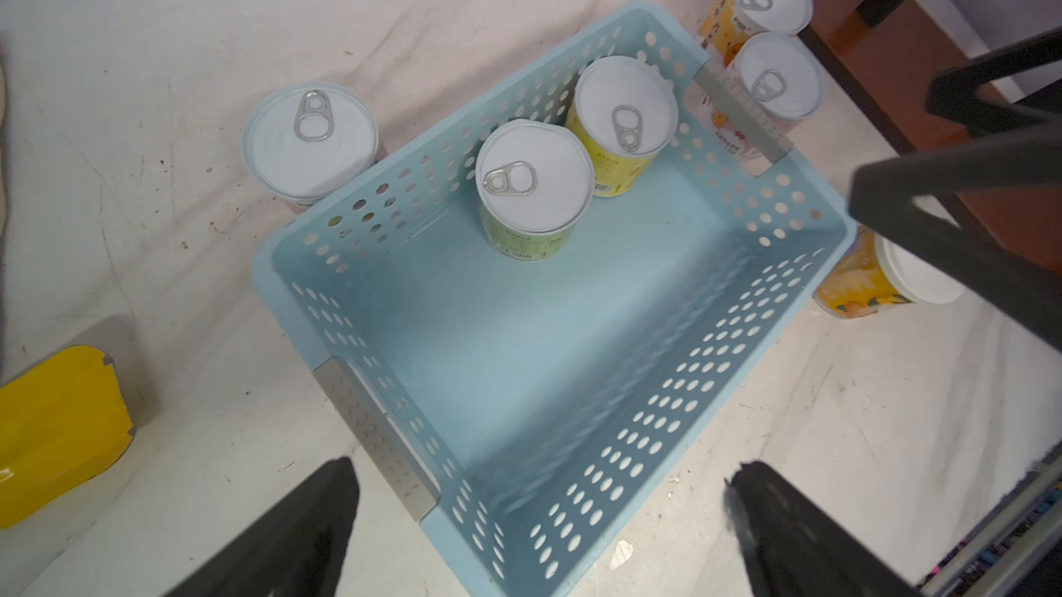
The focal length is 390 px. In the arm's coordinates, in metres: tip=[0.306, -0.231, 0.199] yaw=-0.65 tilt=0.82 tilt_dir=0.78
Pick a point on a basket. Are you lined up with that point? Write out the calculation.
Basket: pixel (526, 388)
Where the gripper would land if it went straight down: (509, 437)
Offset right in the picture ≈ 0.010 m
Offset up in the picture ≈ 0.029 m
Picture right, in the arm's axes = (cos(yaw), sin(yaw)) = (cos(-0.65), sin(-0.65)) = (0.796, -0.605)
Picture up, in the arm's axes = (-sin(yaw), cos(yaw)) = (0.605, 0.796)
Move = offset right * picture right + offset up * picture up = 0.010 * (0.796, -0.605) + 0.029 * (0.605, 0.796) = (0.026, 0.017) m
New position = tip + move = (0.306, -0.231) + (0.026, 0.017) = (0.332, -0.214) m
Length of the move = sqrt(0.026^2 + 0.017^2) = 0.031 m
Lined up (within 0.02 m)? 0.031 >= 0.02, so no
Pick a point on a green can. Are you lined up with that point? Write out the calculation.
Green can: pixel (533, 177)
Where the gripper would land if it went straight down: (509, 437)
Offset right in the picture ≈ 0.008 m
Offset up in the picture ≈ 0.145 m
Picture right, in the arm's axes = (cos(yaw), sin(yaw)) = (cos(-0.65), sin(-0.65)) = (0.796, -0.605)
Picture up, in the arm's axes = (-sin(yaw), cos(yaw)) = (0.605, 0.796)
Move = offset right * picture right + offset up * picture up = 0.008 * (0.796, -0.605) + 0.145 * (0.605, 0.796) = (0.094, 0.111) m
New position = tip + move = (0.306, -0.231) + (0.094, 0.111) = (0.400, -0.120) m
Length of the move = sqrt(0.094^2 + 0.111^2) = 0.145 m
Lined up (within 0.02 m)? 0.145 >= 0.02, so no
